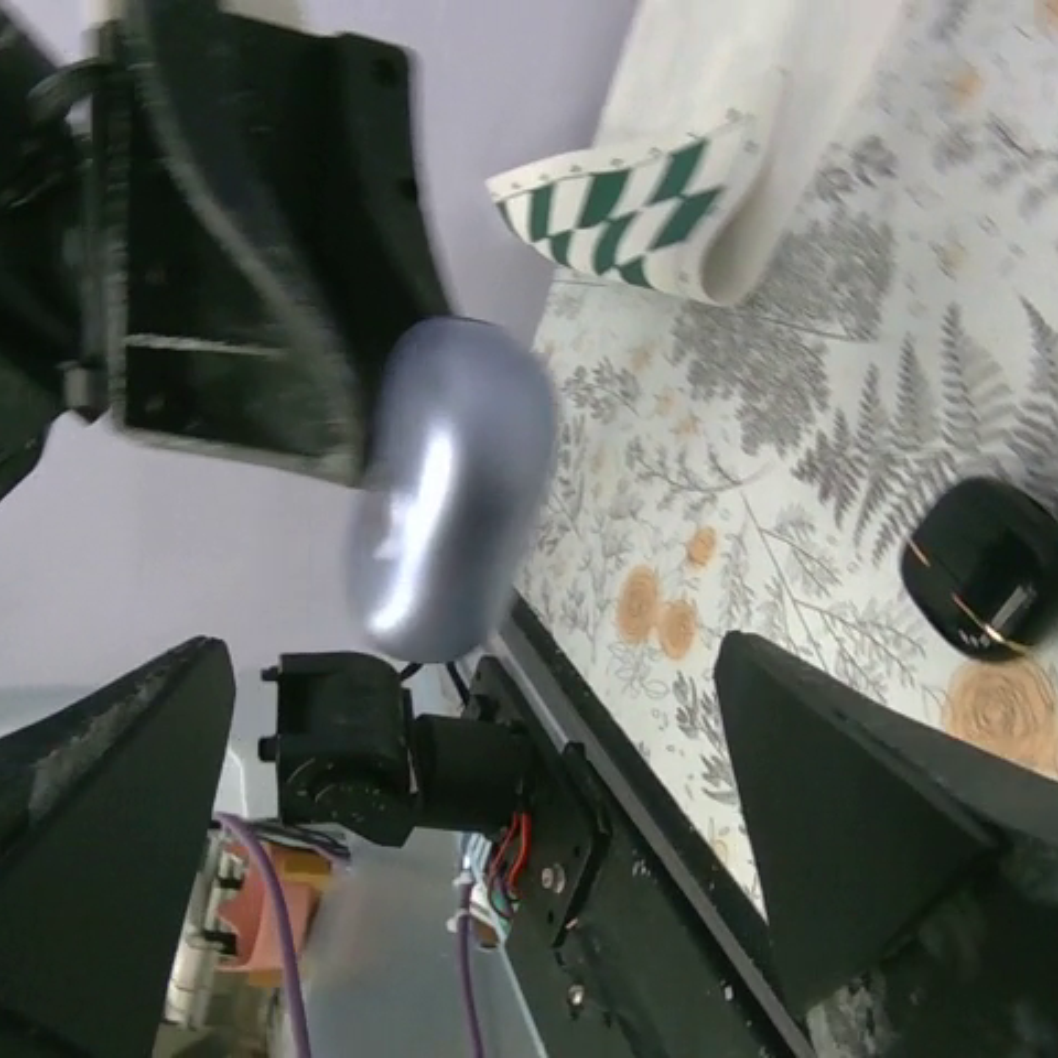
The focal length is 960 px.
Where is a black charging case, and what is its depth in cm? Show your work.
Position in the image: (992, 567)
Edges: (931, 509), (1049, 627)
Apparent span = sqrt((1049 - 931)^2 + (627 - 509)^2) = 167 px
True span ≈ 4.8 cm
Depth = focal length * true span / apparent span = 960 * 4.8 / 167 = 27.6 cm
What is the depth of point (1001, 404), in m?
0.297
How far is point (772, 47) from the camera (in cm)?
46.1
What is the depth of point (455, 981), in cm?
58.1
